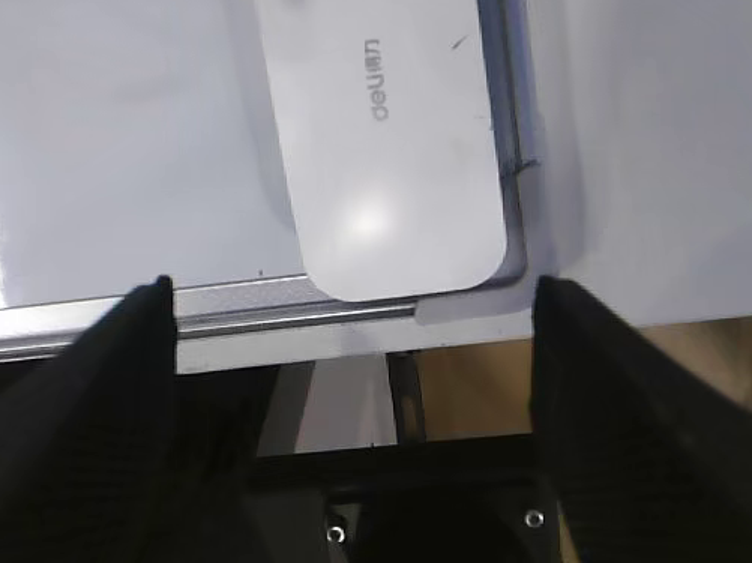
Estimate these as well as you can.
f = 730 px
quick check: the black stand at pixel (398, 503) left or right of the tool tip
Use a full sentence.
To bring the tool in line with the black stand at pixel (398, 503), nudge it right.
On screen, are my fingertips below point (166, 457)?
No.
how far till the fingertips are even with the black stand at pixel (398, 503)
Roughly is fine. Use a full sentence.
The approach-axis offset between the TCP and the black stand at pixel (398, 503) is 10 centimetres.
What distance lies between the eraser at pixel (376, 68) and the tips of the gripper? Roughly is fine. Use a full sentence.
From the end effector fingertips to the eraser at pixel (376, 68) it is 10 centimetres.
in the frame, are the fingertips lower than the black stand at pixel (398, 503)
No.
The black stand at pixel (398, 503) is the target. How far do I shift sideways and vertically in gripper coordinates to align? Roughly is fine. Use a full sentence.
The in-plane displacement from the gripper axis to the black stand at pixel (398, 503) amounts to 2 centimetres right and 15 centimetres down.
